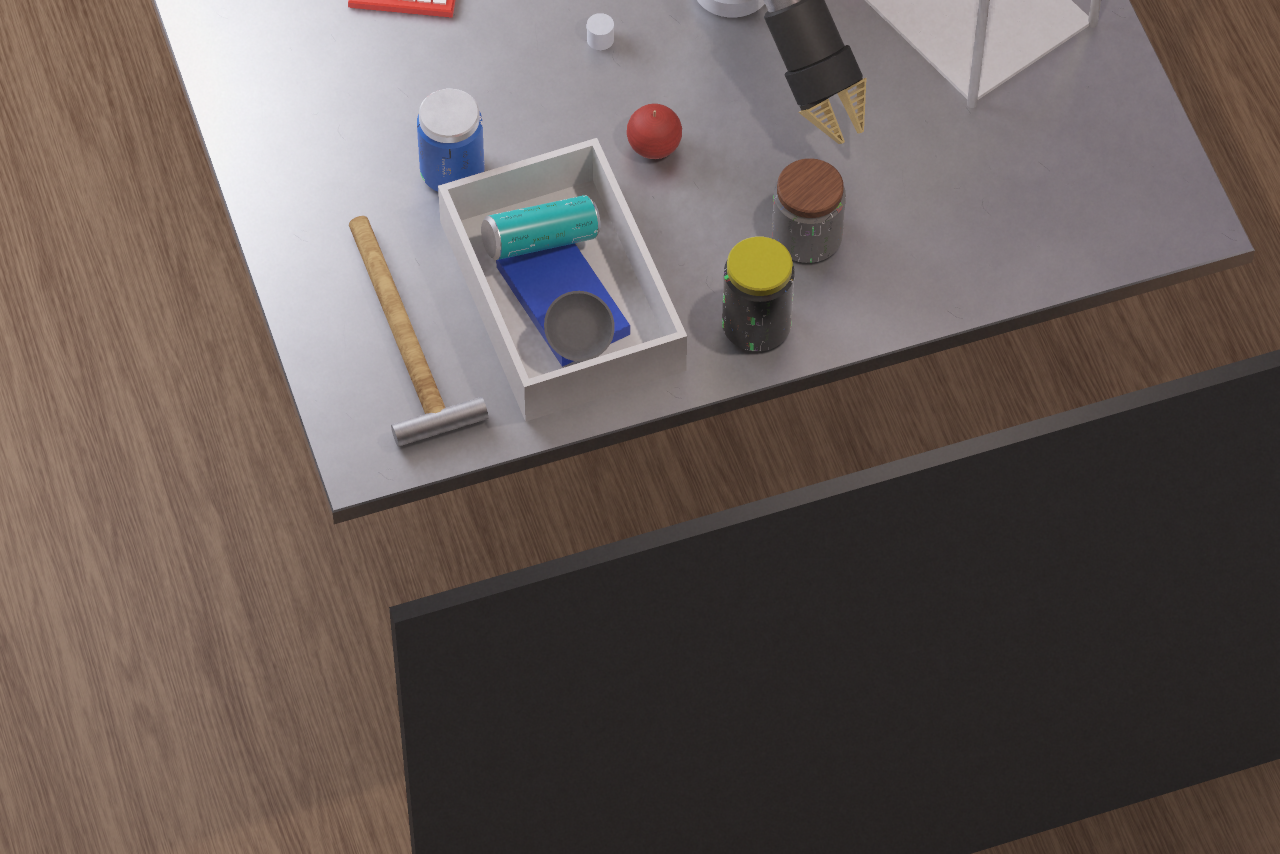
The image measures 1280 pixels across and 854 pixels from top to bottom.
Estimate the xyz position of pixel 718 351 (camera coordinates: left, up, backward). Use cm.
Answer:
(-9.2, 8.9, -498.2)

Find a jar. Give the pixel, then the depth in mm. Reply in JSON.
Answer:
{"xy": [809, 210], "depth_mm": 4958}

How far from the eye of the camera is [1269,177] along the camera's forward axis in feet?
19.709

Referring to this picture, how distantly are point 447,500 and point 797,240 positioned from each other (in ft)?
2.954

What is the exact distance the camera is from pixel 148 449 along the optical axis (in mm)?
5761

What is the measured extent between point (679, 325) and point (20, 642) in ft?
3.860

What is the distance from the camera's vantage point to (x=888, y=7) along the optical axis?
5.241 metres

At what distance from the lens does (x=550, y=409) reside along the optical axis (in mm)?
4927

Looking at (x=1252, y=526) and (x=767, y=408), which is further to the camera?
(x=767, y=408)

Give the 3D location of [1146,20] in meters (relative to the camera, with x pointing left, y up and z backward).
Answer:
(-0.734, 0.589, -6.153)

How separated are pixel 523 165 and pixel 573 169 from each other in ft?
0.238

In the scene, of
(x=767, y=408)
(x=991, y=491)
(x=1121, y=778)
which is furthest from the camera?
(x=767, y=408)

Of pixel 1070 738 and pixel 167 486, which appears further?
pixel 167 486

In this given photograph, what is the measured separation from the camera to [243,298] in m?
5.891

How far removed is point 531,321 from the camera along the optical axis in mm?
4999

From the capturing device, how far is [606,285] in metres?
5.026

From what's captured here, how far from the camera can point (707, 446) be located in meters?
5.768

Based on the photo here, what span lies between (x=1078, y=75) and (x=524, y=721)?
1109 mm
